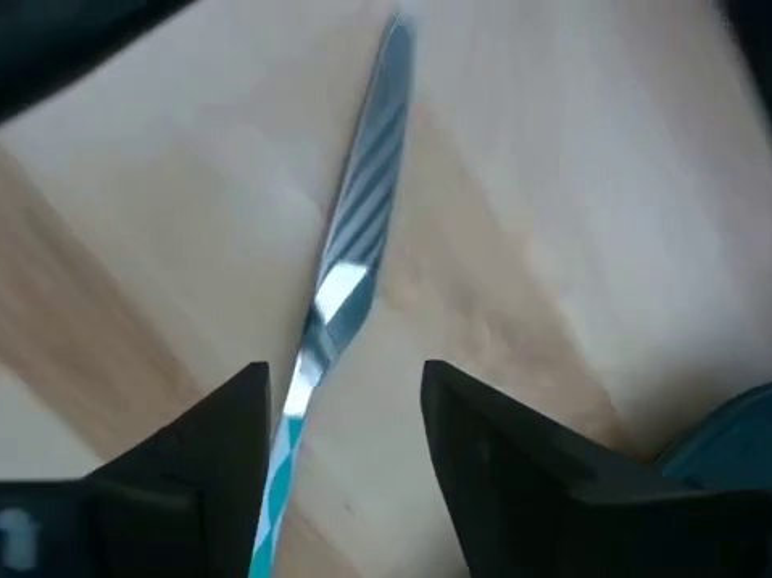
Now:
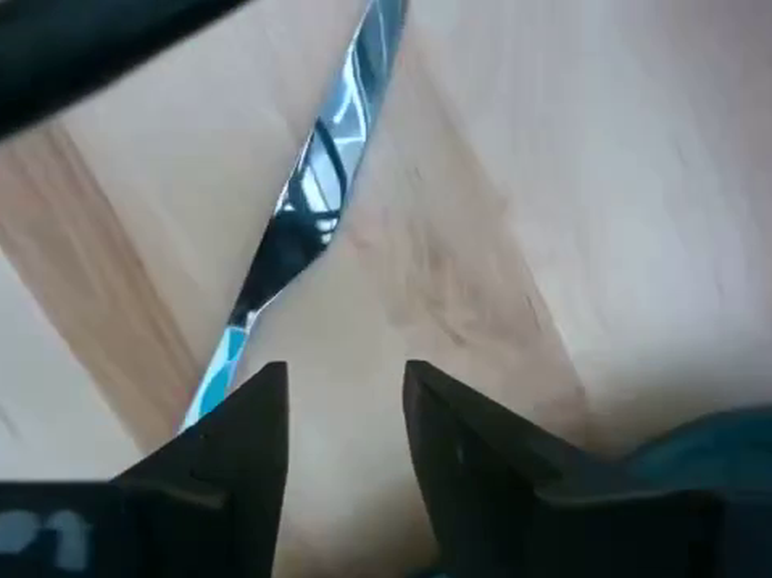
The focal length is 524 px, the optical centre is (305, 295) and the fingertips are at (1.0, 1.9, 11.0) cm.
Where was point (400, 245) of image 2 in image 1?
[432, 299]
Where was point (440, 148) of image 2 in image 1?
[457, 198]
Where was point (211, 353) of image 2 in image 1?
[272, 444]
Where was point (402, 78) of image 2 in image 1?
[414, 135]
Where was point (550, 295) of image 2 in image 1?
[570, 316]
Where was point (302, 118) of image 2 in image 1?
[324, 191]
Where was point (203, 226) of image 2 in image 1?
[242, 320]
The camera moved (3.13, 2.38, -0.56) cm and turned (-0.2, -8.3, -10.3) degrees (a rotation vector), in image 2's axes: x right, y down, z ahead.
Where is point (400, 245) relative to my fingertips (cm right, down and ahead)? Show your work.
In image 1: (432, 299)
Lens distortion: small
Corrected for the turn = (432, 299) rotated by (0.2, 8.3, 10.3) degrees = (513, 328)
Parallax in x = 513 - 400 = 113 px
Pixels from centre = 513 - 305 = 208 px
Depth = (focal length * move right - pixels from centre * move ahead) / parallax = (524 * 3.13 - 208 * (-0.56)) / 113 = (1640.12 - (-116.48)) / 113 = 1756.6 / 113 = 15.5 cm
Right of the camera = (x - centre x) * depth / focal length = (400 - 305) * 15.5 / 524 = 2.8 cm
Down from the camera = (y - centre y) * depth / focal length = (245 - 295) * 15.5 / 524 = -1.5 cm
Offset = (right, down, depth) - fingertips = (2.8, -1.5, 15.5) - (1.0, 1.9, 11.0) = (1.8, -3.4, 4.5) cm
Is that point where the fingertips would close? no
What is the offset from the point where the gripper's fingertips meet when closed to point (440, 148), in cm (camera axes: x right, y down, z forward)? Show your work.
In image 1: (457, 198)
Lens distortion: small
Corrected for the turn = (457, 198) rotated by (0.2, 8.3, 10.3) degrees = (560, 228)
Parallax in x = 560 - 440 = 120 px
Pixels from centre = 560 - 305 = 255 px
Depth = (focal length * move right - pixels from centre * move ahead) / parallax = (524 * 3.13 - 255 * (-0.56)) / 120 = (1640.12 - (-142.8)) / 120 = 1782.92 / 120 = 14.9 cm
Right of the camera = (x - centre x) * depth / focal length = (440 - 305) * 14.9 / 524 = 3.8 cm
Down from the camera = (y - centre y) * depth / focal length = (148 - 295) * 14.9 / 524 = -4.2 cm
Offset = (right, down, depth) - fingertips = (3.8, -4.2, 14.9) - (1.0, 1.9, 11.0) = (2.8, -6.1, 3.9) cm
Is that point where the fingertips would close? no
